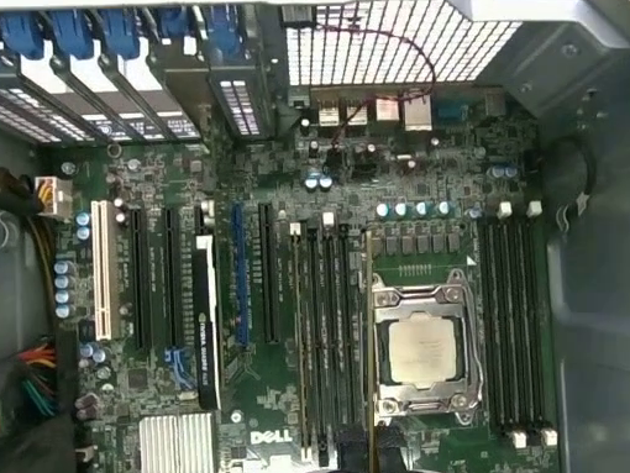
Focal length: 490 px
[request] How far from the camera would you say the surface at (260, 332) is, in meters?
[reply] About 0.317 meters from the camera.
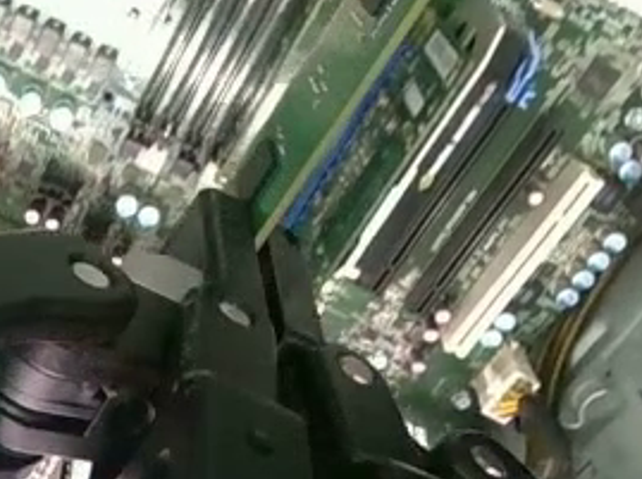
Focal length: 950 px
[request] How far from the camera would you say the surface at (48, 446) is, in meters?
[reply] About 0.105 meters from the camera.
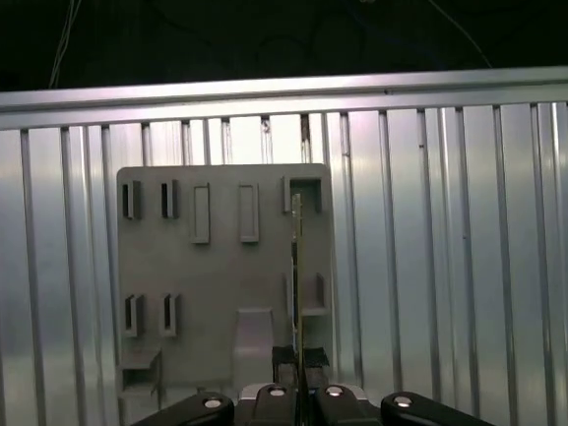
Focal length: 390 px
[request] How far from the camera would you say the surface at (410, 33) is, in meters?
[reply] About 1.267 meters from the camera.
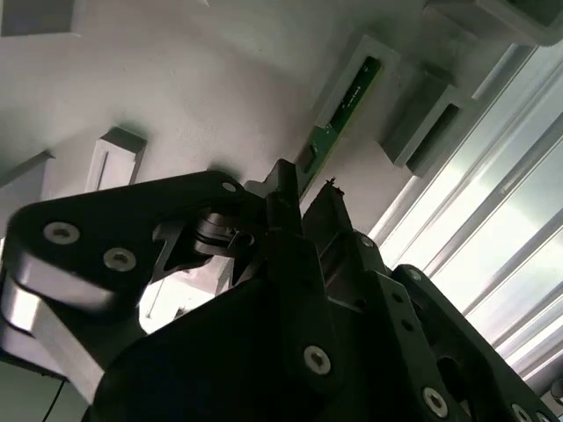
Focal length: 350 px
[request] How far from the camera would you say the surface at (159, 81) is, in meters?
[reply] About 0.147 meters from the camera.
